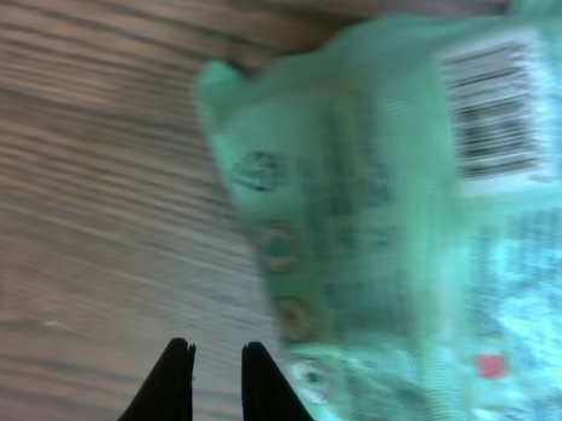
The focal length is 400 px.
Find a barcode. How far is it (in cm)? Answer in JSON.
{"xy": [500, 87], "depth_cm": 7.2}
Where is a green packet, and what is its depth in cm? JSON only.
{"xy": [414, 231], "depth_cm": 8.3}
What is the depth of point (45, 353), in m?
0.164
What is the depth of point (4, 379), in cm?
17.7
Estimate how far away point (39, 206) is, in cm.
13.5
